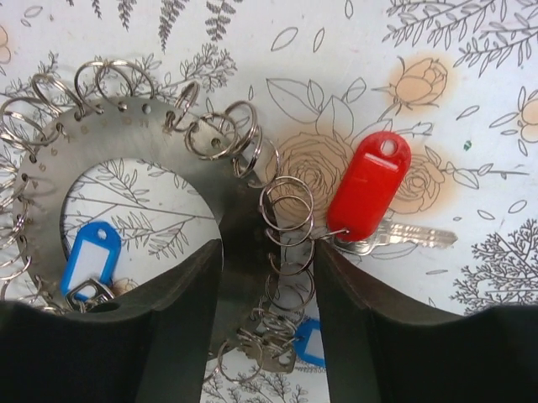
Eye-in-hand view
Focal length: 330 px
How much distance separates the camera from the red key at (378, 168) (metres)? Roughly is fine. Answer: ~0.13 metres
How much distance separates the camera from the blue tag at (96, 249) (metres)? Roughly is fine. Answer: ~0.17 metres
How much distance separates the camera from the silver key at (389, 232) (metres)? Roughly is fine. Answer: ~0.15 metres
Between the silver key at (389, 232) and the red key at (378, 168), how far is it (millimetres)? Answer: ~31 millimetres
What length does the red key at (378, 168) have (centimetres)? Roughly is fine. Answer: ~5 centimetres
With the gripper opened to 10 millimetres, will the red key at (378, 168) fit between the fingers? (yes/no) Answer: no
